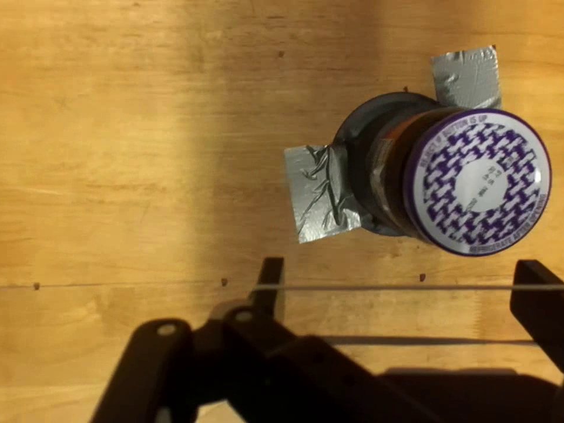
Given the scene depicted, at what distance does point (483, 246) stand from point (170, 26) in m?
0.244

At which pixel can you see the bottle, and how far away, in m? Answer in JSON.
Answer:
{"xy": [461, 181], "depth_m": 0.183}

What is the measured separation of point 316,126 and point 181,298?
0.535 feet

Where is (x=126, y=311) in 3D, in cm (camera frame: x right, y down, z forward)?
(-11.6, 7.5, 33.3)

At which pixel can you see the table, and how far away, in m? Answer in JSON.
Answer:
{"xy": [89, 205], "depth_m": 0.320}

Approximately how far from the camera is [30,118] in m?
0.309

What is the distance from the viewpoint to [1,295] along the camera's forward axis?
0.331 metres

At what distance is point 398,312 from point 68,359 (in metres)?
0.254

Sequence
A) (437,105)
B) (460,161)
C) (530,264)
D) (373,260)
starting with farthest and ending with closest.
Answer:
(373,260)
(437,105)
(460,161)
(530,264)

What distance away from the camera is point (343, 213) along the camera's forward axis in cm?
31.9

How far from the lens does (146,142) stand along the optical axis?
313 mm

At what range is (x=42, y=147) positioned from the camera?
1.026 ft

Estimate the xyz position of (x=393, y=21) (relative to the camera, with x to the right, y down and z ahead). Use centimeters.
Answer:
(7.9, -13.4, 29.9)

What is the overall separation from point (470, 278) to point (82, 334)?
30.1cm

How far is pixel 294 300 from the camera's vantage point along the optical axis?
0.333 metres

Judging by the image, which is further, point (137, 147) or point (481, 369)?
point (481, 369)

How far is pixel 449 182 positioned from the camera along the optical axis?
18.3 cm

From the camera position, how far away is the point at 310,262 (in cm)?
32.8

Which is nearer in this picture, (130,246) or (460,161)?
(460,161)
